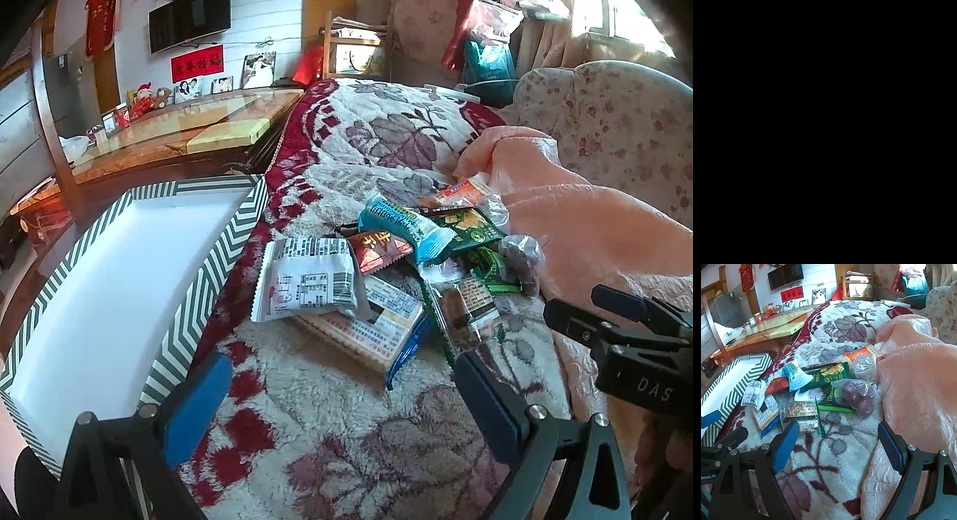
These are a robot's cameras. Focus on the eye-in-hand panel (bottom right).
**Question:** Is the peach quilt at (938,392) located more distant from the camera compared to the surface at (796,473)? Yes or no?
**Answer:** No

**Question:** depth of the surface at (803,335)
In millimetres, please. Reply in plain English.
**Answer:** The surface at (803,335) is at a depth of 485 mm.

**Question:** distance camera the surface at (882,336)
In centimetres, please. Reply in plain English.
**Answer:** In camera coordinates, the surface at (882,336) has a depth of 34.1 cm.

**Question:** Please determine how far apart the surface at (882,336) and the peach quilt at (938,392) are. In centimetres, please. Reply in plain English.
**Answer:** The vector from the surface at (882,336) to the peach quilt at (938,392) has a length of 29.3 cm.

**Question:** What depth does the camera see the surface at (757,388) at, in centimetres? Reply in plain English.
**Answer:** The depth of the surface at (757,388) is 19.8 cm.

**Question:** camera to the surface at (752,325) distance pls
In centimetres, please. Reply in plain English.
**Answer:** The camera sees the surface at (752,325) at a depth of 114.2 cm.

